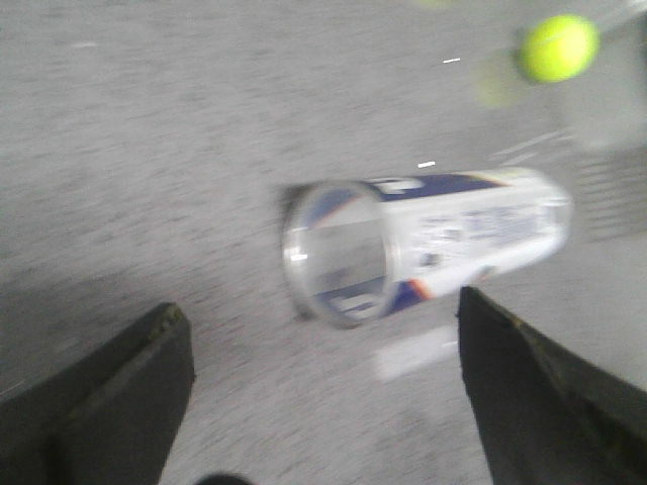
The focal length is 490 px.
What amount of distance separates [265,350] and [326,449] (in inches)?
2.44

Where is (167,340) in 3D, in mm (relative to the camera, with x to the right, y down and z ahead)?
(-31, 23, 97)

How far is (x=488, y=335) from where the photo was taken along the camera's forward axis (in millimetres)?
101

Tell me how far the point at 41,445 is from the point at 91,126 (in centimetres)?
19.5

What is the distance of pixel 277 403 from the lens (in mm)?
249

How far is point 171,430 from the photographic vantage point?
0.10 meters

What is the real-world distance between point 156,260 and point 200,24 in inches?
5.50

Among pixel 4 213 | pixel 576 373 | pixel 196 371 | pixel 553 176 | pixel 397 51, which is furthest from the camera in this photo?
pixel 553 176

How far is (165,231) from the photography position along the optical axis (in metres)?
0.24

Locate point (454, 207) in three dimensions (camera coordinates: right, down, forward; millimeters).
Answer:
(68, -7, 261)

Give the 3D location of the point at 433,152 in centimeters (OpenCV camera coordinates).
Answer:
(8.6, -5.4, 39.2)

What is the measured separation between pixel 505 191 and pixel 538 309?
0.18 meters

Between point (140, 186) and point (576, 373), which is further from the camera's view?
point (140, 186)

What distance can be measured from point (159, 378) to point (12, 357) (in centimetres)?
12.7

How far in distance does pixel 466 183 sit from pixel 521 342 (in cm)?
20.6

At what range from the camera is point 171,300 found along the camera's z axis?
0.751 ft

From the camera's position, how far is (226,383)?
23.5cm

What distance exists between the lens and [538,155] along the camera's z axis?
0.50 m

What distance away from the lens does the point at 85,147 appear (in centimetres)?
22.4

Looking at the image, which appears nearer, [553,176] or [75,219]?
[75,219]

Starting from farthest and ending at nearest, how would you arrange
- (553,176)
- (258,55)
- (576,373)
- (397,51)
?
(553,176) > (397,51) > (258,55) > (576,373)

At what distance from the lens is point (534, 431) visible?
0.08 meters
